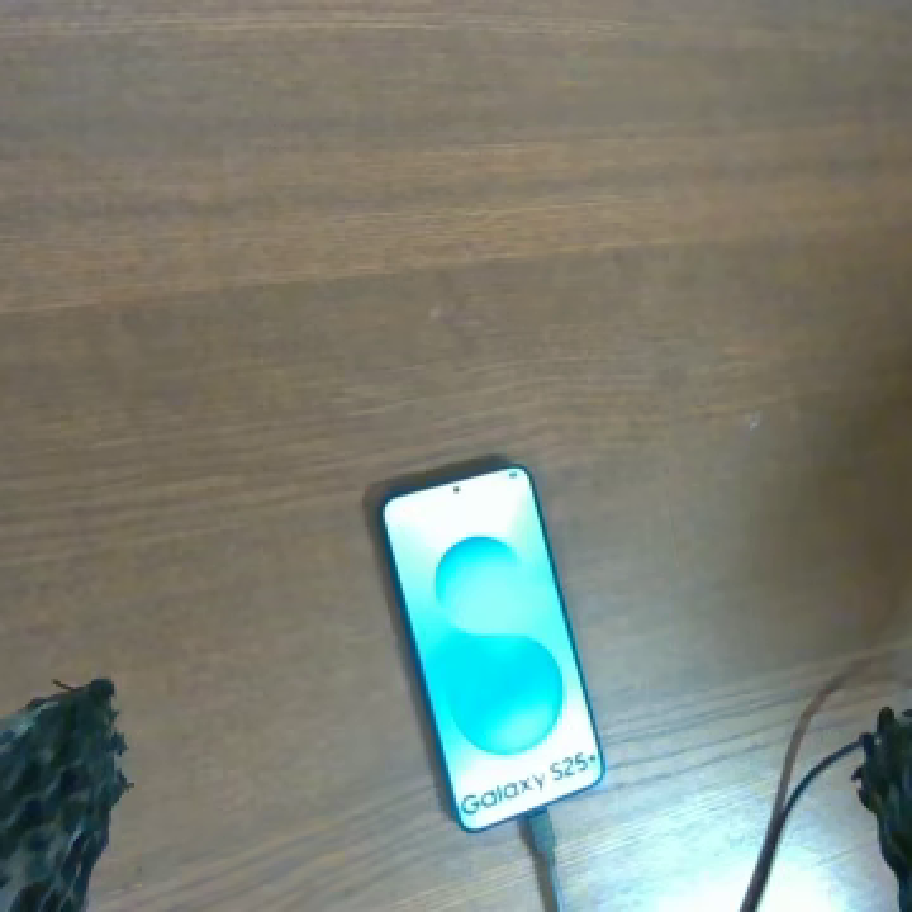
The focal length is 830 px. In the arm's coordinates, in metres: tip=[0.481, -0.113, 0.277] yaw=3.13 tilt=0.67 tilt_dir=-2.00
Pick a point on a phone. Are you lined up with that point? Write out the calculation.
Phone: at (469, 553)
Going straight down, the gripper lands at: (303, 625)
Gap right in the image ≈ 0.074 m
Gap up in the image ≈ 0.033 m
Image right, in the arm's axes = (cos(yaw), sin(yaw)) = (cos(3.13), sin(3.13)) = (-1.000, 0.012)
Image up, in the arm's axes = (-sin(yaw), cos(yaw)) = (-0.012, -1.000)
Move = gap right · image right + gap up · image up = 0.074 · (-1.000, 0.012) + 0.033 · (-0.012, -1.000) = (-0.074, -0.032) m
New position = tip + move = (0.481, -0.113) + (-0.074, -0.032) = (0.407, -0.145) m
Distance to move = √((-0.074)² + (-0.032)²) = 0.081 m
Lined up (within 0.02 m)? 0.081 ≥ 0.02, so no
